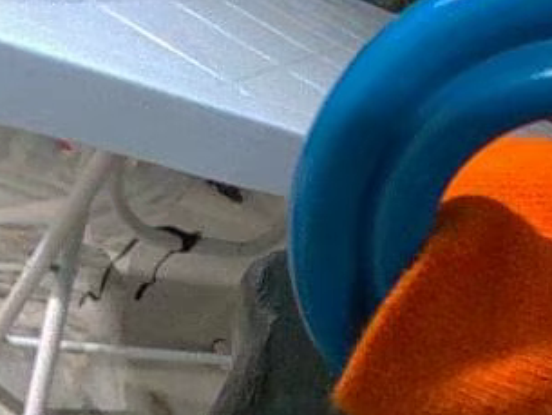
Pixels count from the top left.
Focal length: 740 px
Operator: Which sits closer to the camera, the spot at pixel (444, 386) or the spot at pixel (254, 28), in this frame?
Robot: The spot at pixel (444, 386).
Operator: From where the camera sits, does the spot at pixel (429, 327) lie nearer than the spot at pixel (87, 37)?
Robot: Yes.
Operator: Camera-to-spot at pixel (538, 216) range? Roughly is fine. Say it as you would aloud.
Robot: Six centimetres.
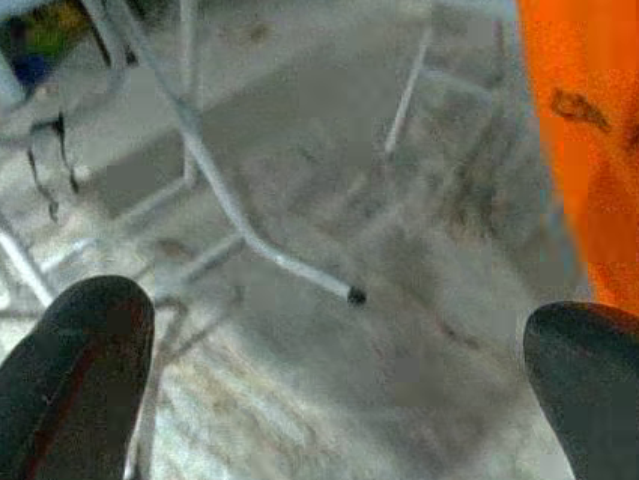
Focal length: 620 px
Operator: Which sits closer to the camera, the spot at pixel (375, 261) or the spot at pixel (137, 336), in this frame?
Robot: The spot at pixel (137, 336).
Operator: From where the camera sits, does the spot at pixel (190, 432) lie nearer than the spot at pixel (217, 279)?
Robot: Yes.
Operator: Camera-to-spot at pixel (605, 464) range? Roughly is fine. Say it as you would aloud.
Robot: Eight centimetres.
